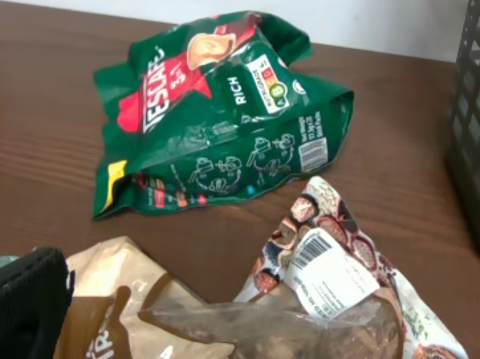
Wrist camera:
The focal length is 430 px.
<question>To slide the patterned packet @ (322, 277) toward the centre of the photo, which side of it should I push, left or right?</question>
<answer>Right.</answer>
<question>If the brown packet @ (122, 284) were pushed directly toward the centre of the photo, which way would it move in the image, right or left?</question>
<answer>Right.</answer>
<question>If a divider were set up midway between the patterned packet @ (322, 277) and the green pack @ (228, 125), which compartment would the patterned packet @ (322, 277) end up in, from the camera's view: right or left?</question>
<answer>Right.</answer>
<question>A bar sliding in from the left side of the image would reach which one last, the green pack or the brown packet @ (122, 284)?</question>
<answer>The green pack.</answer>
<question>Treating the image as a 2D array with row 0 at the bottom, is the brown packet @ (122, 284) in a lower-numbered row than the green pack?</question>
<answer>Yes.</answer>
